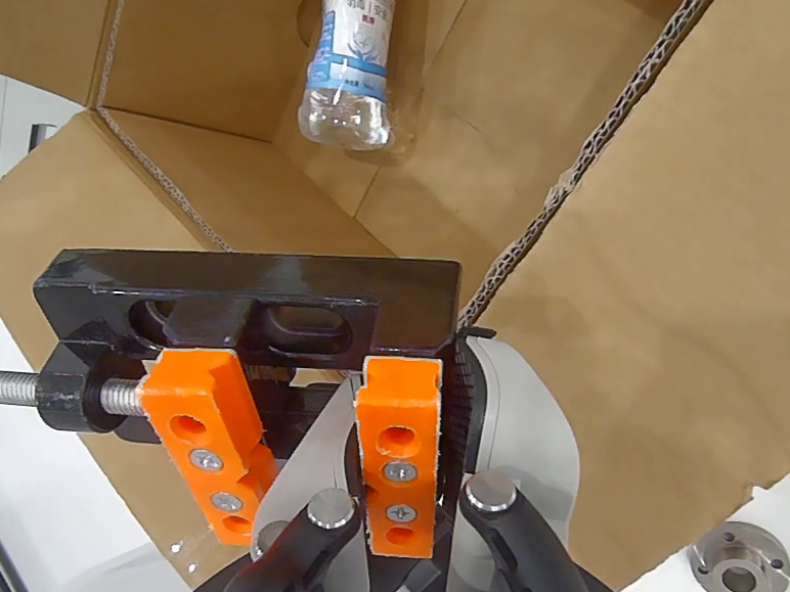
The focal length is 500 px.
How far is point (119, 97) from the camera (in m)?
0.32
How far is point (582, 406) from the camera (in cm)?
19.3
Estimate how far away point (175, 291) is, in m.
0.11
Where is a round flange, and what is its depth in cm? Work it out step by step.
Pixel: (741, 562)
Edges: (703, 587), (780, 544)
Span in pixels = √((780 − 703)² + (587 − 544)²) = 88 px
True span ≈ 5.2 cm
Depth = focal length × true span / span in pixels = 500 × 5.2 / 88 = 29.5 cm
